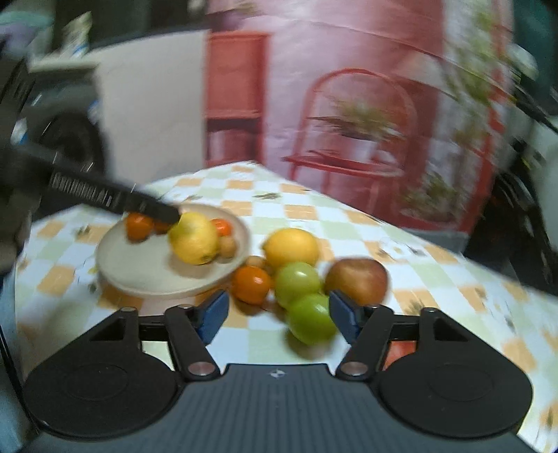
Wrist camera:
How far does the lemon at column 194, row 239 lie from the point of view of this shot?
Roughly 10.4 in
Please compute the straight-line distance between the green apple at column 310, row 319 and the spot at pixel column 471, row 186.
Roughly 44.2 in
depth of the spot at pixel column 471, row 186
Roughly 35.6 in
Find the real distance, not the image one, between the brownish apple at column 356, row 279 and the plate at column 122, row 275.
Roughly 9.8 in
Would you say the plate at column 122, row 275 is behind the green apple at column 310, row 319, depth-wise, from the camera's view? True or false?
True
Tell me the distance from the camera to the spot at pixel column 356, row 55.
Roughly 27.0 in
Distance from camera to the spot at pixel column 255, row 143 minus distance to the brownish apple at column 356, row 279: what is it?
Roughly 24.5 in
